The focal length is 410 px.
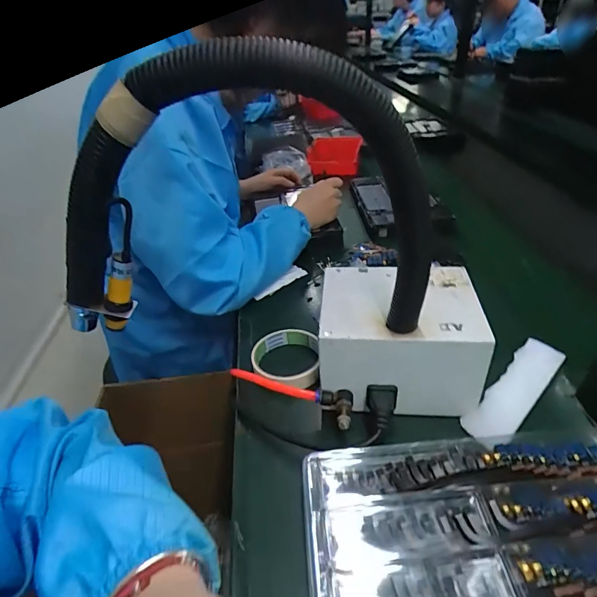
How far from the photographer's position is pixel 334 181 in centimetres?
73.2

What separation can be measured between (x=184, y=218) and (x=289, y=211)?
0.184 m

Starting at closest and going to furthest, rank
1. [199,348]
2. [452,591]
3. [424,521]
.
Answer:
[452,591] < [424,521] < [199,348]

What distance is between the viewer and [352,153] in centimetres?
97.6

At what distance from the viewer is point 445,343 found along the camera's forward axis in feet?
1.203

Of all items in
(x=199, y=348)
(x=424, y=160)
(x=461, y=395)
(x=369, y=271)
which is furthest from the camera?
(x=424, y=160)

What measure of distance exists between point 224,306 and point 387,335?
0.923 ft

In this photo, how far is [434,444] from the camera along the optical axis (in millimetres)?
355

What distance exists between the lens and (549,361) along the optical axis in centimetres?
45.4

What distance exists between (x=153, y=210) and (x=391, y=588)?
0.500 metres

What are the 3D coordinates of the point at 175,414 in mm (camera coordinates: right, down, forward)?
(-245, 231, 816)

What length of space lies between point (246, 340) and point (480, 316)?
0.299m

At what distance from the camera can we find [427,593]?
0.911ft

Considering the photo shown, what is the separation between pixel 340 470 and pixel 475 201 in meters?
1.380

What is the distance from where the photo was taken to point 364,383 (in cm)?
40.3

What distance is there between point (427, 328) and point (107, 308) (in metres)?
0.282

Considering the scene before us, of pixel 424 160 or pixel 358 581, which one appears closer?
pixel 358 581

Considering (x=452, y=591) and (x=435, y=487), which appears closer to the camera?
(x=452, y=591)

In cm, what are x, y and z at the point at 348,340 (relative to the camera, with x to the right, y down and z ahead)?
(4.6, 3.9, 37.5)

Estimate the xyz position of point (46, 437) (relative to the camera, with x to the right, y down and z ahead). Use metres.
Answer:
(-0.192, 0.106, 0.312)

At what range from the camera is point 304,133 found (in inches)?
56.85

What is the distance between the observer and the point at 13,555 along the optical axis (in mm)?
261

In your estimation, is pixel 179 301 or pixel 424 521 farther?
pixel 179 301
